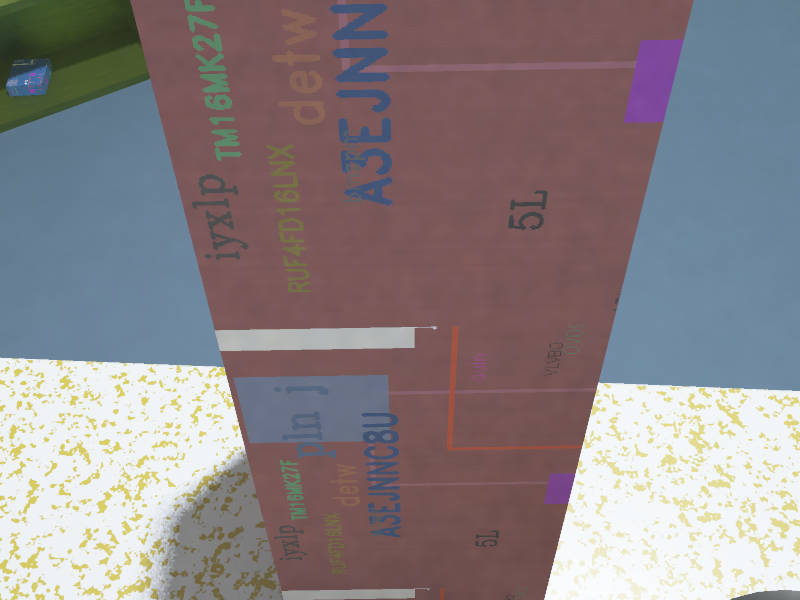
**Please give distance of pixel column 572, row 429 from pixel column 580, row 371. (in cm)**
2.0 cm.

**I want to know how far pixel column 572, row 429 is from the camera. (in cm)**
19.4 cm.

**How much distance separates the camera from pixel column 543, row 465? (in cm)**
20.4 cm.

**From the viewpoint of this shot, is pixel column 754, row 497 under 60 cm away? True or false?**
True.

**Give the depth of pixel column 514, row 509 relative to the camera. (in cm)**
21.9 cm.

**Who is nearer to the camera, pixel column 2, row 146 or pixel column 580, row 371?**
Pixel column 580, row 371.

